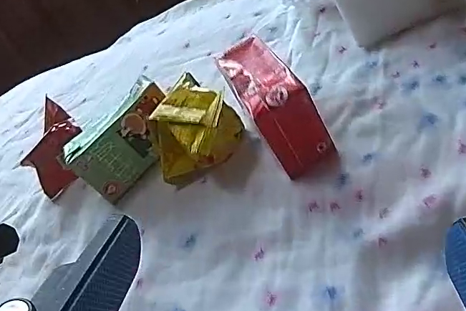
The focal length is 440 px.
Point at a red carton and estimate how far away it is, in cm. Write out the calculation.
Position in the image: (282, 110)
Edges: (252, 120), (304, 85)
Size in pixels = sqrt((304 - 252)**2 + (120 - 85)**2) = 63 px
True size ~ 3.0 cm
Distance from the camera = focal length * true size / size in pixels = 440 * 3.0 / 63 = 21.0 cm
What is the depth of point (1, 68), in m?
1.30
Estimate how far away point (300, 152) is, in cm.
22.7
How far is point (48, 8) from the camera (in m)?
1.30
